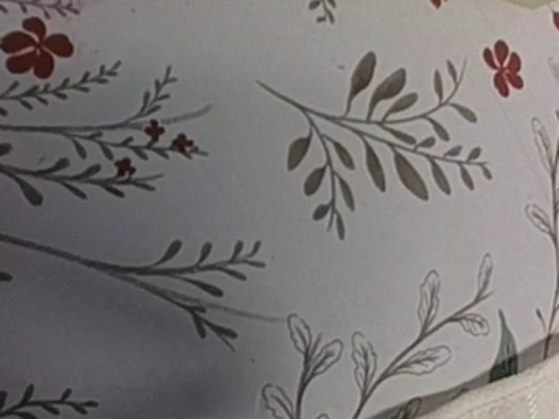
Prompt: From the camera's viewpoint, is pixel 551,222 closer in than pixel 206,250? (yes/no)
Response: no

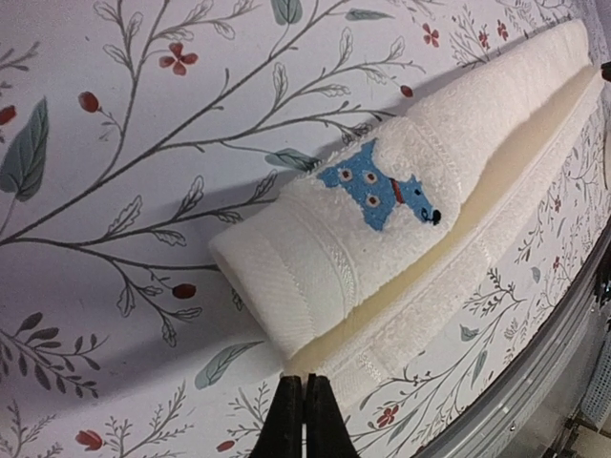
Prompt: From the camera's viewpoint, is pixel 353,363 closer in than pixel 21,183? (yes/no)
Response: no

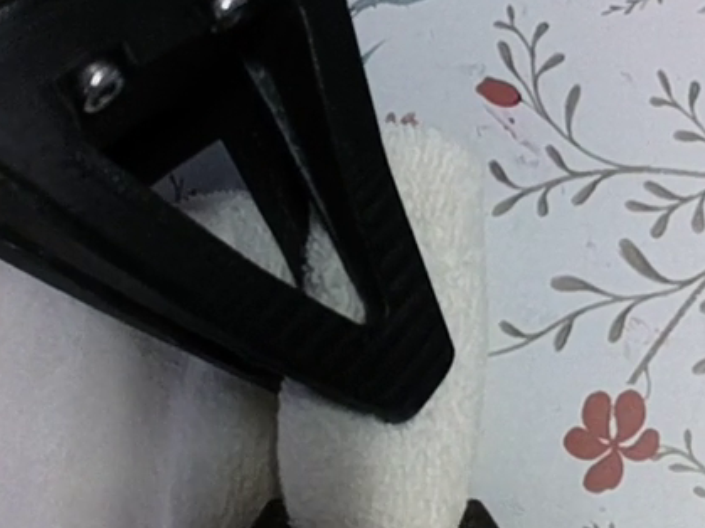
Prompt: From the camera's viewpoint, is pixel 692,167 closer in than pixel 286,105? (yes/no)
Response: no

